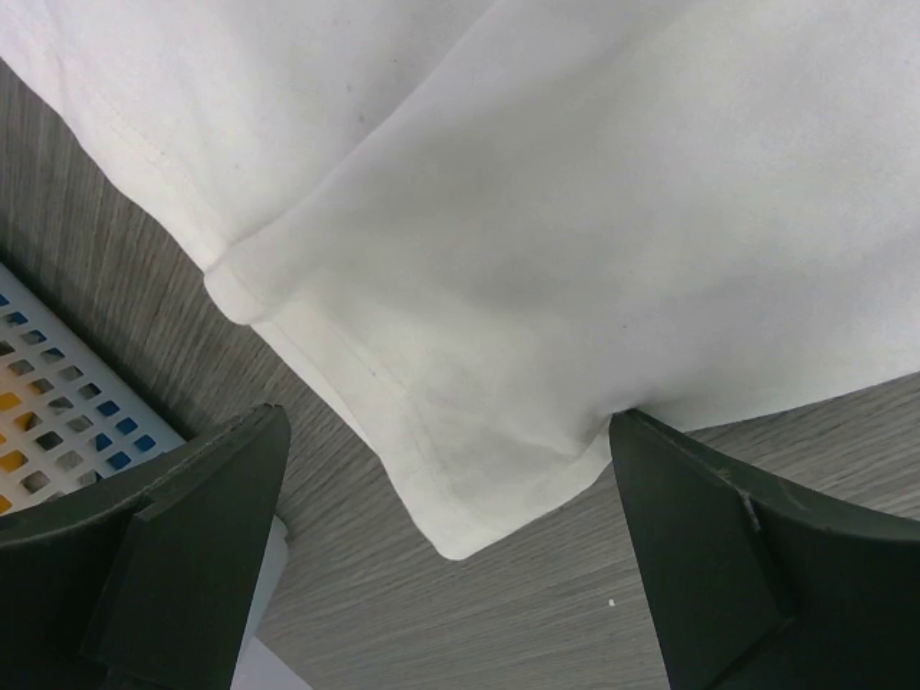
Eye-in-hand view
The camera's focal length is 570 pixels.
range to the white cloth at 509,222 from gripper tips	2.1 inches
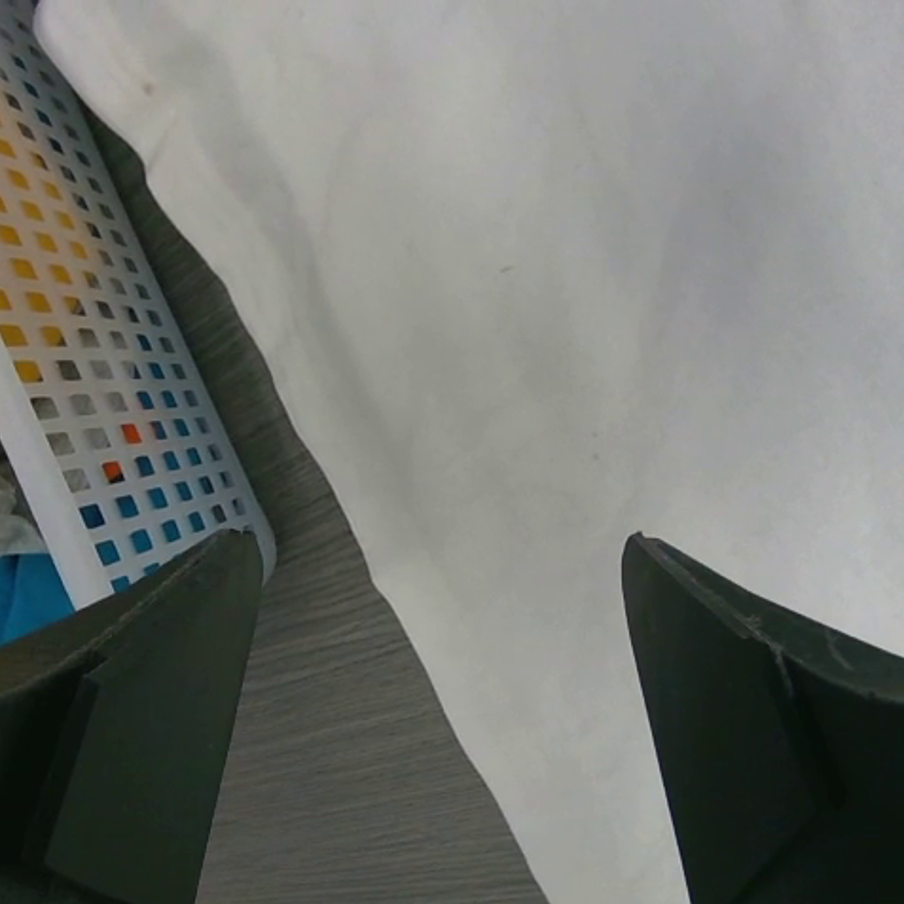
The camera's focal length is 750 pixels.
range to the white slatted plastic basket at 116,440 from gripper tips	4.6 inches
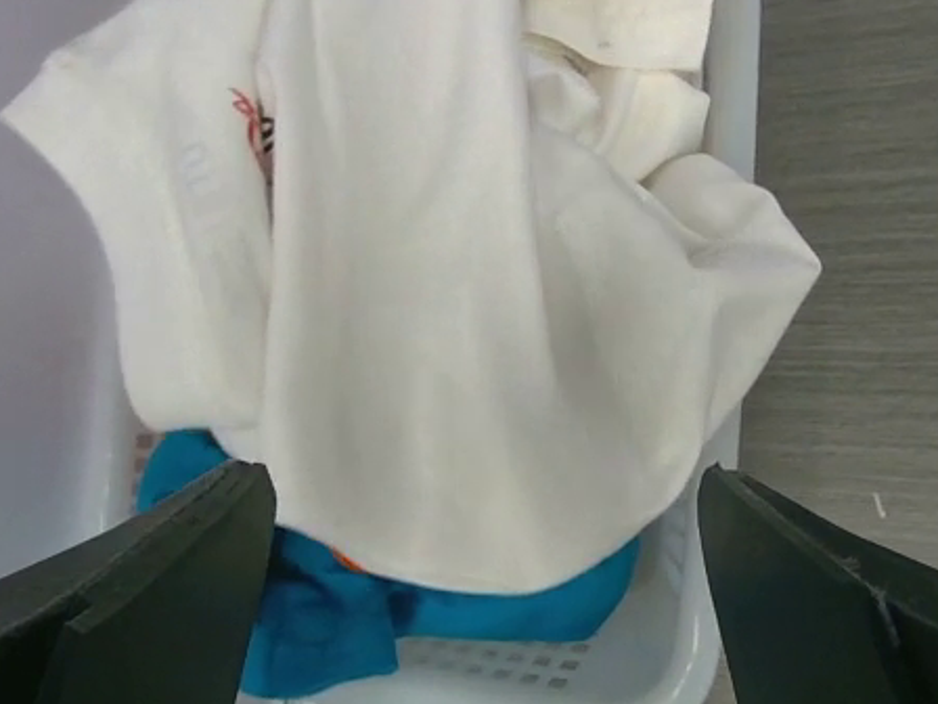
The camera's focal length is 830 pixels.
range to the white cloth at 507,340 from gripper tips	2.9 inches
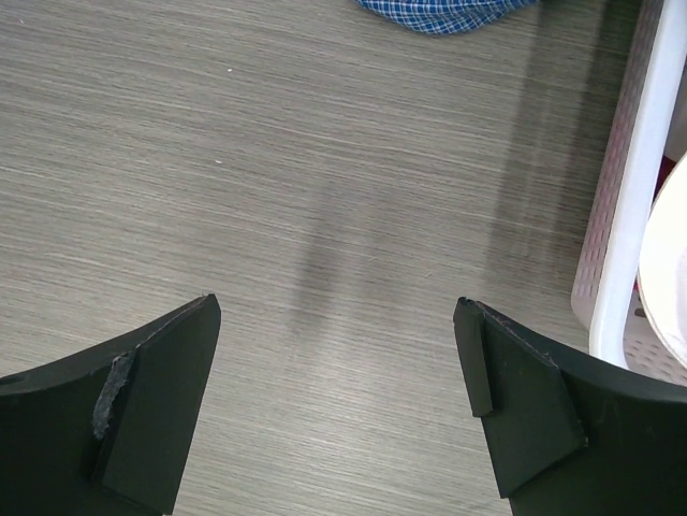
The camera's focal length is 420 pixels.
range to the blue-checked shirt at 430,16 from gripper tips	8.0 inches
